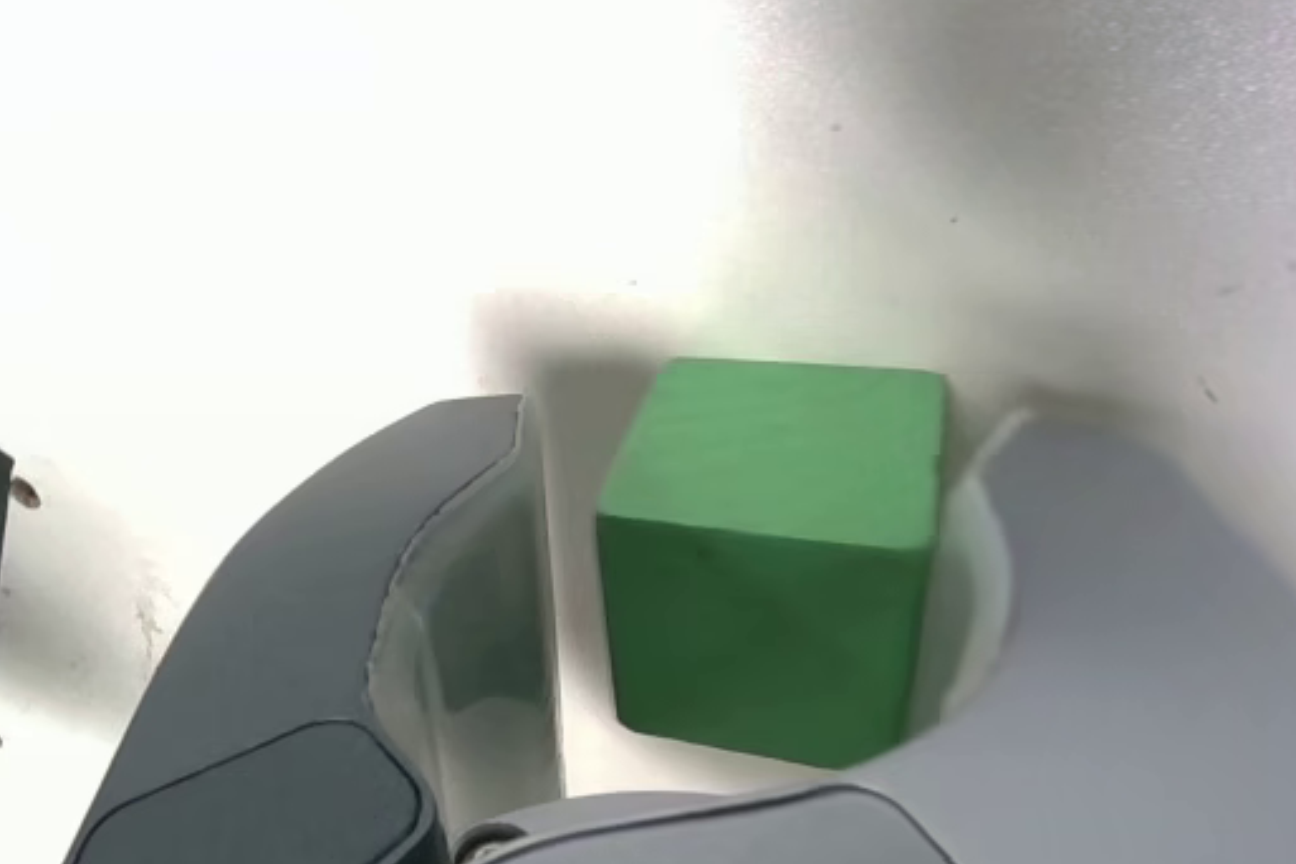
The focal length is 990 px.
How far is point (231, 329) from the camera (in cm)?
17.9
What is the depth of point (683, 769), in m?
0.207
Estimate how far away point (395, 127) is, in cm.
14.4
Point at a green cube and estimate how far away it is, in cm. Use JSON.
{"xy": [776, 554], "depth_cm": 11.1}
